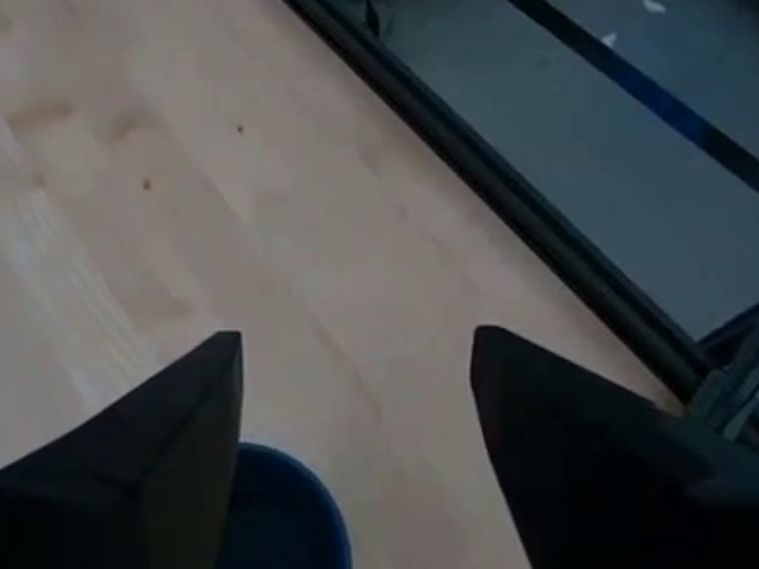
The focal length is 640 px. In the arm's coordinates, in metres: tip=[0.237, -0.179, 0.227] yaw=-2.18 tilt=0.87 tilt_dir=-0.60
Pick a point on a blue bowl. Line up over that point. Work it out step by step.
Blue bowl: pixel (288, 519)
Where the gripper would land: (330, 475)
Gap right in the picture ≈ -0.015 m
Gap up in the picture ≈ -0.010 m
Picture right, in the arm's axes = (cos(yaw), sin(yaw)) = (cos(-2.18), sin(-2.18)) = (-0.572, -0.820)
Picture up, in the arm's axes = (-sin(yaw), cos(yaw)) = (0.820, -0.572)
Move = gap right * picture right + gap up * picture up = -0.015 * (-0.572, -0.820) + (-0.010) * (0.820, -0.572) = (0.000, 0.018) m
New position = tip + move = (0.237, -0.179) + (0.000, 0.018) = (0.237, -0.161) m
Distance to move = sqrt(0.000^2 + 0.018^2) = 0.018 m
Lined up before the move (within 0.02 m)? 0.018 < 0.02, so yes
